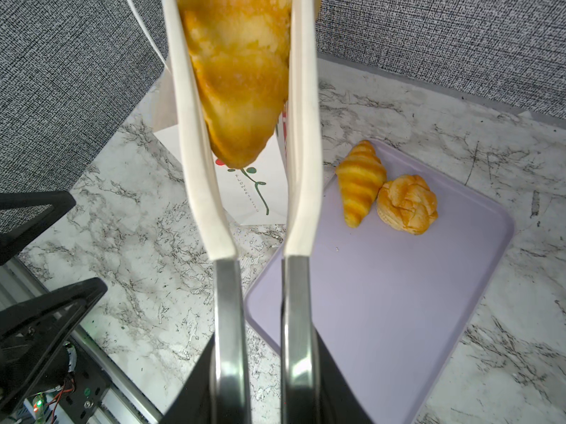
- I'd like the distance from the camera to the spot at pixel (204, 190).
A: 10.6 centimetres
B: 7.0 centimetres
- B
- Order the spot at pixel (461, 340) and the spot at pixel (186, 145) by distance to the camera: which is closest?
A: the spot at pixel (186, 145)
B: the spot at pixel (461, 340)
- A
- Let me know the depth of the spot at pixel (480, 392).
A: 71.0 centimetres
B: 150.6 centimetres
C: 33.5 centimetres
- C
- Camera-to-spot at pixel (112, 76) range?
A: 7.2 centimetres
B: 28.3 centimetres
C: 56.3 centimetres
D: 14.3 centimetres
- C
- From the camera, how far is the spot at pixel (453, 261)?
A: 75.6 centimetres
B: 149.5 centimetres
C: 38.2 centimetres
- C
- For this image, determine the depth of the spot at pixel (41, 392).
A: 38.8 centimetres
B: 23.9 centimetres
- A
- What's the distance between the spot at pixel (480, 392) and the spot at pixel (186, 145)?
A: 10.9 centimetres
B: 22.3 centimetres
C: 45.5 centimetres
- C
